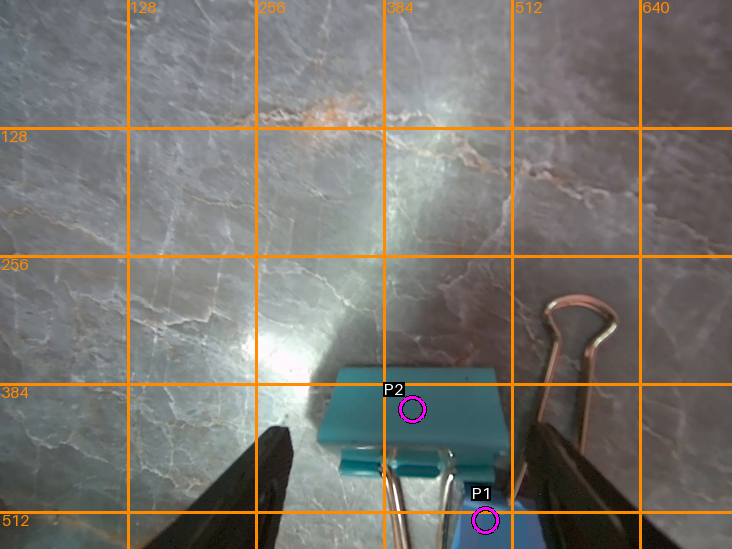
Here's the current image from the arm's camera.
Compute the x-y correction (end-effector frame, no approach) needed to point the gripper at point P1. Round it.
0.03 m right, 0.03 m down.
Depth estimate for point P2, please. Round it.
0.09 m.
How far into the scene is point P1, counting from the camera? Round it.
0.10 m.
